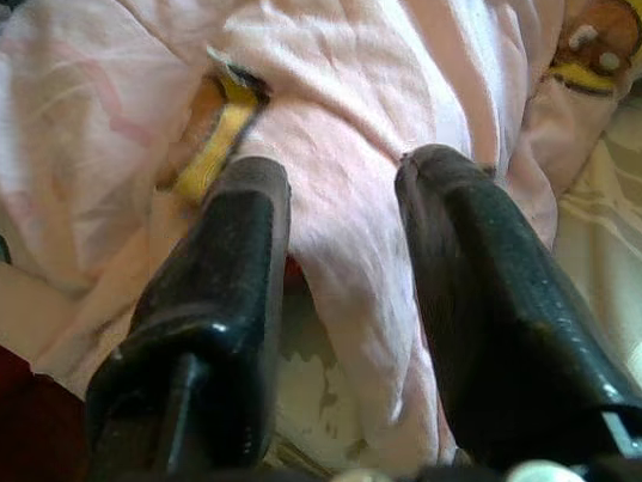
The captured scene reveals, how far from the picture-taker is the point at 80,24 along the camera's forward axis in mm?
265

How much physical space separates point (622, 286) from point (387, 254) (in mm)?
126

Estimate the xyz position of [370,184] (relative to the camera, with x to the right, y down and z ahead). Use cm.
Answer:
(1.3, -1.5, 12.8)

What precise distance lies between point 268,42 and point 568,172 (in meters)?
0.15

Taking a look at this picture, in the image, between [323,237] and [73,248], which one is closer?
[323,237]

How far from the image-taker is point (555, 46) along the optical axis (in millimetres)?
222

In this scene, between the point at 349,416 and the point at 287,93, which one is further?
the point at 349,416

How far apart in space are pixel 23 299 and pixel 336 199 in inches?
8.76

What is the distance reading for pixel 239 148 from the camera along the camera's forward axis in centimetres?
13.3

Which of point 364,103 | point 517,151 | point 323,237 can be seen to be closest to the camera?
point 323,237

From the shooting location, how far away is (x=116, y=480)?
0.06 metres

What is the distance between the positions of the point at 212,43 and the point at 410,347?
118mm

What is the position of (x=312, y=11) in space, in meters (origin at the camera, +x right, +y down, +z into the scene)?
(-0.003, -0.077, 0.157)

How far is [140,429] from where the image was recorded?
0.07 meters

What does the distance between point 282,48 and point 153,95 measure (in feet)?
0.37

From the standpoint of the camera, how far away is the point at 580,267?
199 millimetres

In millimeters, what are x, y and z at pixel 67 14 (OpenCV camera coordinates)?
(-143, -127, 270)

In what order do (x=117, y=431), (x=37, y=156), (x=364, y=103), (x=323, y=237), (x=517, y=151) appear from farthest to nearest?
(x=37, y=156) > (x=517, y=151) > (x=364, y=103) > (x=323, y=237) > (x=117, y=431)

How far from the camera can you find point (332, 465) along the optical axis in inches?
8.49

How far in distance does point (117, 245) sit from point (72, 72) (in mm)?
107

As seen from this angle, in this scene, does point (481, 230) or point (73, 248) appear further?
point (73, 248)

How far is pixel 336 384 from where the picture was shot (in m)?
0.21

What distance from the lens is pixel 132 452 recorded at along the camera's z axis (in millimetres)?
64
